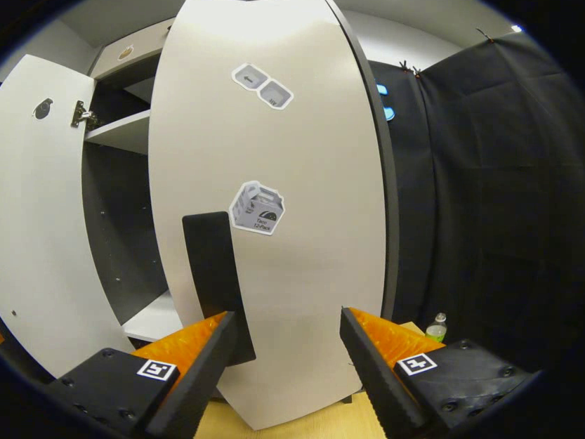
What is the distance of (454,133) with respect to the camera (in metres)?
0.773

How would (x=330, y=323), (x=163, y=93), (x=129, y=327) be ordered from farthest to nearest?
1. (x=129, y=327)
2. (x=330, y=323)
3. (x=163, y=93)

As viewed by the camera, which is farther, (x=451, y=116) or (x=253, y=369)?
(x=451, y=116)

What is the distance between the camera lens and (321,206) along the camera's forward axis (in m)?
0.266

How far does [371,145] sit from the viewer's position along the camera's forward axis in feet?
0.856

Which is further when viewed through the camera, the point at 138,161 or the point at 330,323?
the point at 138,161

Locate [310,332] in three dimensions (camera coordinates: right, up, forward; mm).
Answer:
(29, -187, 290)

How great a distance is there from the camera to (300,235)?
0.268 meters

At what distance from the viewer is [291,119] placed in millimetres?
250

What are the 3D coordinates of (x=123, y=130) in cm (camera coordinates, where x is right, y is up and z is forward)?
(-31.2, 18.5, 29.8)

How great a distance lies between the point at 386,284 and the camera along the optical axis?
28.7 cm

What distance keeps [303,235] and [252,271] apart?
81mm

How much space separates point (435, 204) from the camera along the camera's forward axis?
970 millimetres

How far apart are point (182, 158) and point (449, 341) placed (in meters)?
1.402

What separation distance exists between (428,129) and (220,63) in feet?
3.614

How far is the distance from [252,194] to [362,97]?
0.210 meters

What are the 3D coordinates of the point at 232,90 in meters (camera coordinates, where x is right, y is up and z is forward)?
(-0.075, 0.187, 0.235)

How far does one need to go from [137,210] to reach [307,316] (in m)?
0.492

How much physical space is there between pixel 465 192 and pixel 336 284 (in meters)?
0.904

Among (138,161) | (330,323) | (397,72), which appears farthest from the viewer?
(397,72)

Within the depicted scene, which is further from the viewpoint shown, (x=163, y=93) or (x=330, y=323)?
(x=330, y=323)

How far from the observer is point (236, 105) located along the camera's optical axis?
23.9 centimetres

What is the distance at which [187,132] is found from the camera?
0.236 meters
